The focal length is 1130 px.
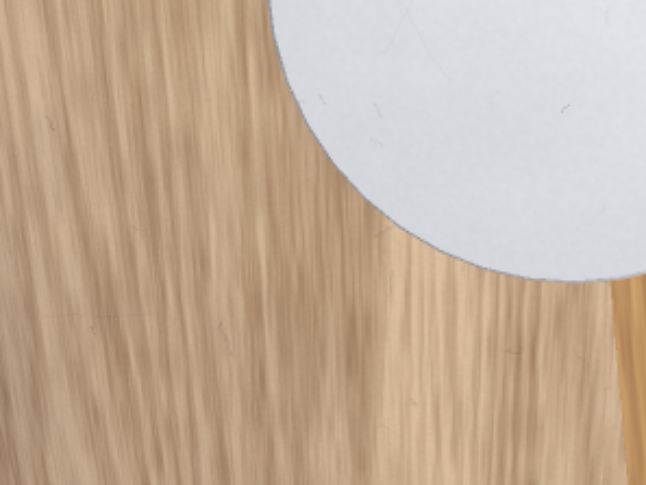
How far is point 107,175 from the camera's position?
226 mm

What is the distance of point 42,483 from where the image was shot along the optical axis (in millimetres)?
269

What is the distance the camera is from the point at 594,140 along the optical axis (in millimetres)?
112

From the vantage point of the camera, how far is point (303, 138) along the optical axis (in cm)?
20.5

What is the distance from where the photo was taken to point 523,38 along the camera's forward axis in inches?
4.35
